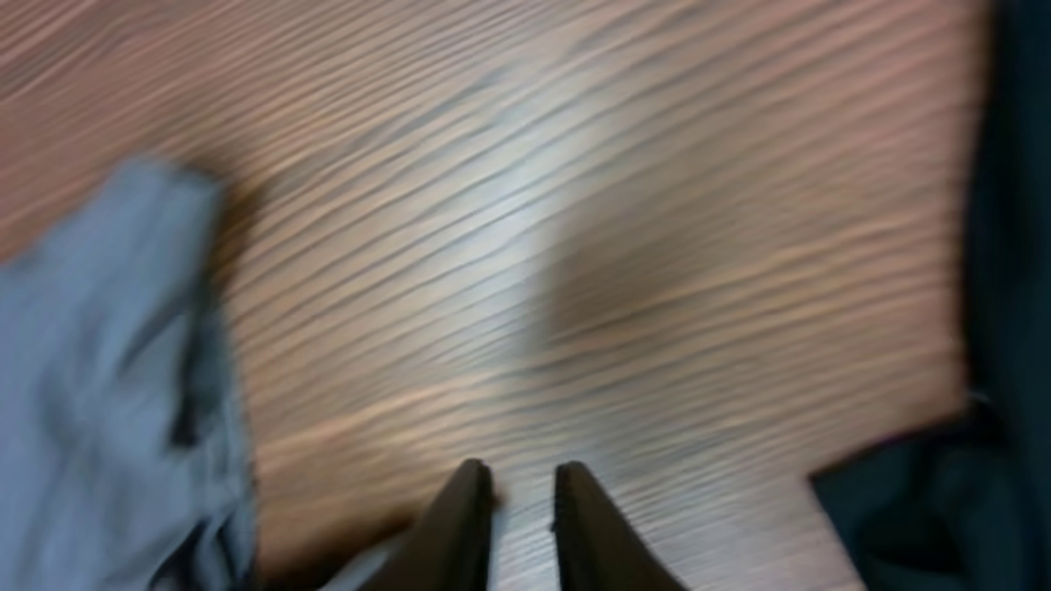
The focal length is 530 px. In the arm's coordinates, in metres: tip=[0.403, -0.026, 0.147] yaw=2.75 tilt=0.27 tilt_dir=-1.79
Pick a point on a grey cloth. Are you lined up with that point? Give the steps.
Grey cloth: pixel (125, 483)
Going straight down, the gripper lands at: (539, 316)
Error right in the picture ~ -0.219 m
Error up in the picture ~ -0.095 m
Picture right, in the arm's axes = (cos(yaw), sin(yaw)) = (cos(2.75), sin(2.75)) = (-0.924, 0.382)
Picture up, in the arm's axes = (-sin(yaw), cos(yaw)) = (-0.382, -0.924)
Move = error right * picture right + error up * picture up = -0.219 * (-0.924, 0.382) + (-0.095) * (-0.382, -0.924) = (0.239, 0.004) m
Goal = tip + move = (0.403, -0.026) + (0.239, 0.004) = (0.642, -0.022) m
Distance to move = sqrt(0.239**2 + 0.004**2) = 0.239 m
Lined up (within 0.02 m)? 0.239 >= 0.02, so no
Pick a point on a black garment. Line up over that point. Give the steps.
Black garment: pixel (936, 503)
Going straight down, the gripper lands at: (539, 316)
Error right in the picture ~ 0.171 m
Error up in the picture ~ -0.074 m
Picture right, in the arm's axes = (cos(yaw), sin(yaw)) = (cos(2.75), sin(2.75)) = (-0.924, 0.382)
Picture up, in the arm's axes = (-sin(yaw), cos(yaw)) = (-0.382, -0.924)
Move = error right * picture right + error up * picture up = 0.171 * (-0.924, 0.382) + (-0.074) * (-0.382, -0.924) = (-0.130, 0.134) m
Goal = tip + move = (0.403, -0.026) + (-0.130, 0.134) = (0.273, 0.108) m
Distance to move = sqrt((-0.130)**2 + 0.134**2) = 0.187 m
Lined up before the move (within 0.02 m)? 0.187 >= 0.02, so no
